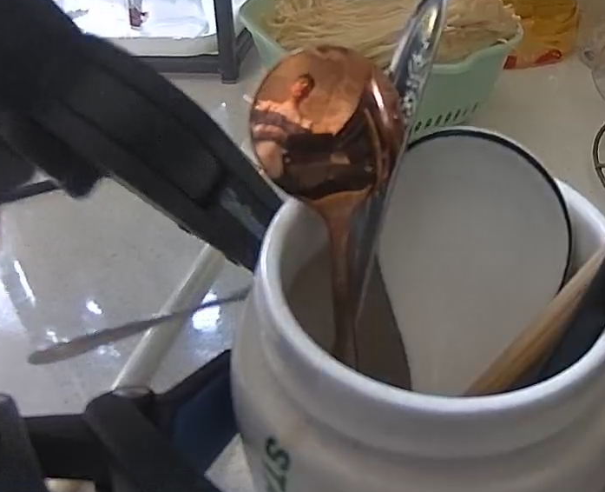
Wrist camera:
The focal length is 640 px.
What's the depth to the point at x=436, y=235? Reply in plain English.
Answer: Maybe 4.2 inches.
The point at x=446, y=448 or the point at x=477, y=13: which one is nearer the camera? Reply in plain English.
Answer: The point at x=446, y=448 is nearer the lens.
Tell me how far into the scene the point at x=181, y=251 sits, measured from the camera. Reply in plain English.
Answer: 12.0 inches from the camera.
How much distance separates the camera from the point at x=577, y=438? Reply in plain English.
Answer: Its depth is about 3.3 inches.
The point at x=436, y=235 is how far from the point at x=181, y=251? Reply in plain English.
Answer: ~8.4 inches
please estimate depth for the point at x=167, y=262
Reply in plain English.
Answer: It's about 11.8 inches away.
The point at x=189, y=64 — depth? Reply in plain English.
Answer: I'd estimate 16.8 inches.
